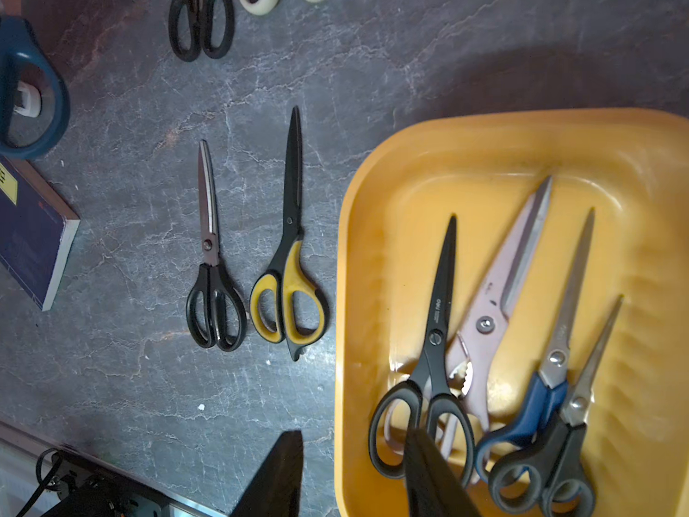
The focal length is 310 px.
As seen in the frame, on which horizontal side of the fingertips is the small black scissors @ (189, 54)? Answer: Left.
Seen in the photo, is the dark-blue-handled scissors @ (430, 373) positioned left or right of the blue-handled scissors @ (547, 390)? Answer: Left.
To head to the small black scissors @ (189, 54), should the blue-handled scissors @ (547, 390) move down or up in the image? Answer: Up.
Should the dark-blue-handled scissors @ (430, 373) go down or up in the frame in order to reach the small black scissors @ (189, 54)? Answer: Up.
